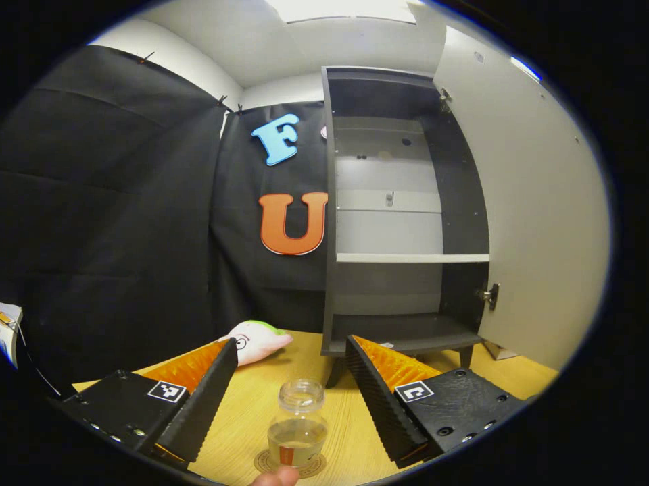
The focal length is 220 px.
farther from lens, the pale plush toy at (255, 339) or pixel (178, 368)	The pale plush toy at (255, 339)
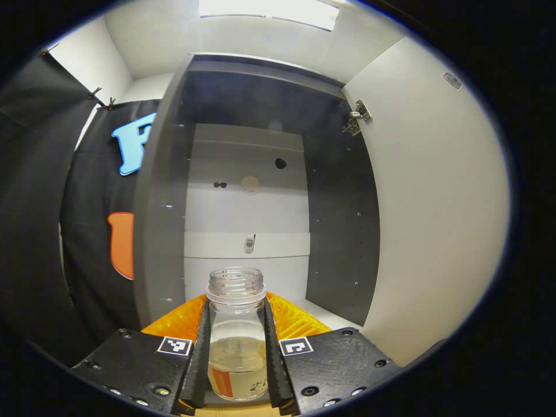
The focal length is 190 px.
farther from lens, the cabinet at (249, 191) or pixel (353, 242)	The cabinet at (249, 191)
